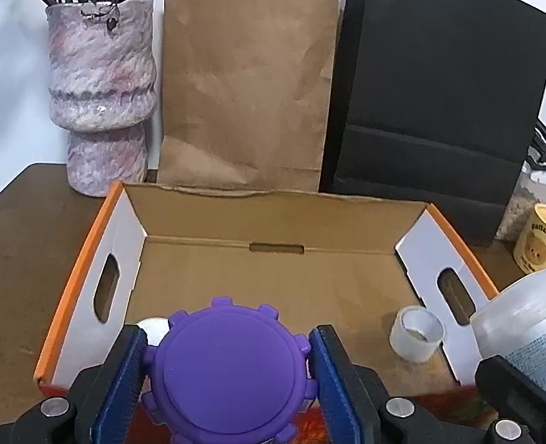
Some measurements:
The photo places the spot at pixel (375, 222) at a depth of 40.3 cm.
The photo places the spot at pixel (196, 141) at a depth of 46.3 cm.
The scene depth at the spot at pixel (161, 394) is 9.8 cm.
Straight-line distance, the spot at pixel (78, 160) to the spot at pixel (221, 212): 19.6 cm.
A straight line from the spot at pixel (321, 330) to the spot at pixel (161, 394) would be 5.1 cm long.
